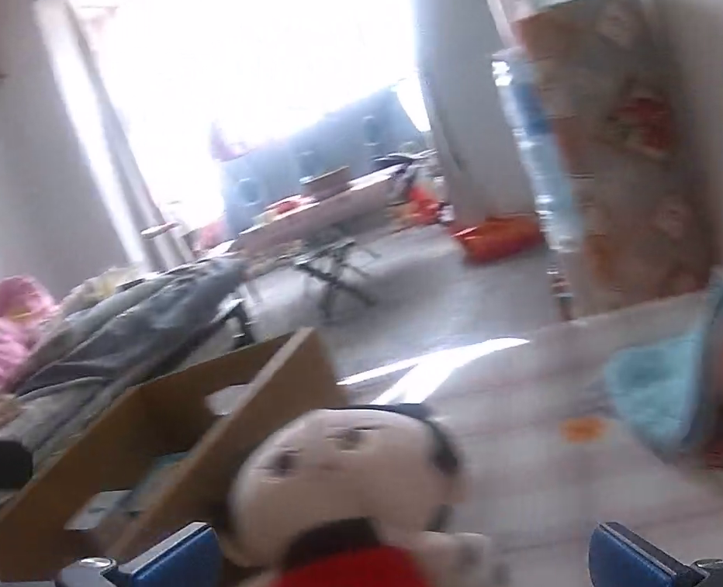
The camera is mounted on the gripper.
distance camera to the point at (x=465, y=573):
0.27 meters
farther one between the point at (x=371, y=276) and the point at (x=354, y=76):
the point at (x=354, y=76)
the point at (x=453, y=1) camera distance:
2.34 meters
